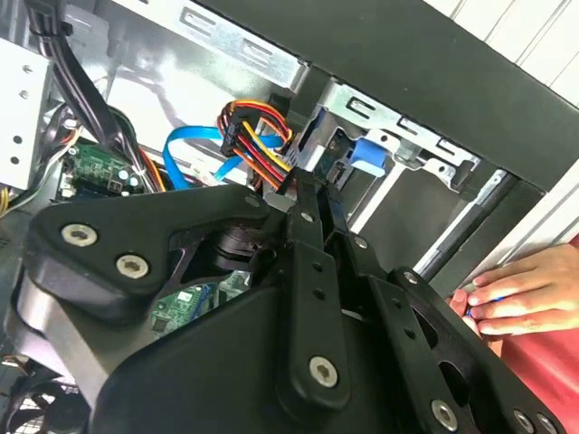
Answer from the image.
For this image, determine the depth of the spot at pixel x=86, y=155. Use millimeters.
About 301 mm

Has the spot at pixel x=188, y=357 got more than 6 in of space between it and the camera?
No

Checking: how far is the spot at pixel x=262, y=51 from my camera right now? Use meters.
About 0.131 m

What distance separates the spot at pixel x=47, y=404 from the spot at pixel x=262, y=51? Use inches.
About 15.3 in

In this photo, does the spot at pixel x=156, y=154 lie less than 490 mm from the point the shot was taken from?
Yes

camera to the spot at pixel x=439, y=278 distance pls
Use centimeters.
About 19.5 cm

